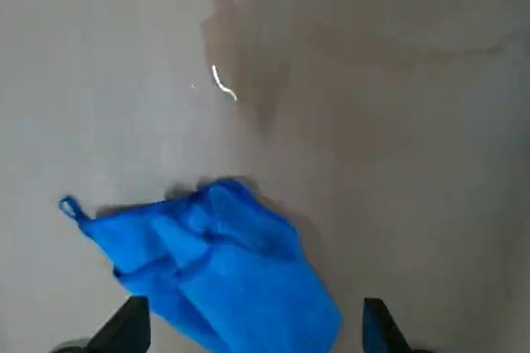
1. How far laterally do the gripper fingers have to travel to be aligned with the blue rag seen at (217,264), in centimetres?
3.4 to the left
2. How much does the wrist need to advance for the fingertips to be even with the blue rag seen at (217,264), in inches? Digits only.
3.6
